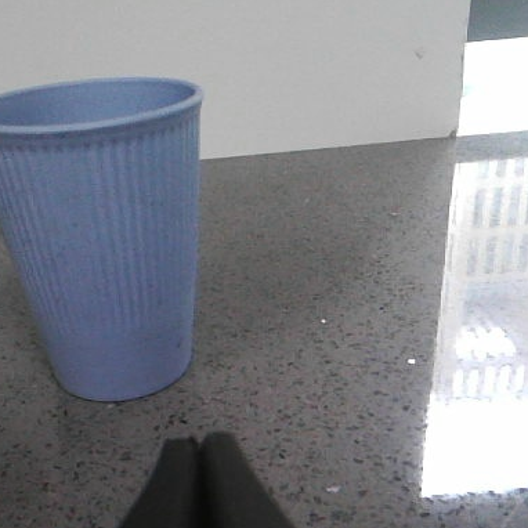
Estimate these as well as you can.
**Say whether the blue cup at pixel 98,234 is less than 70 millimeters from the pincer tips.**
no

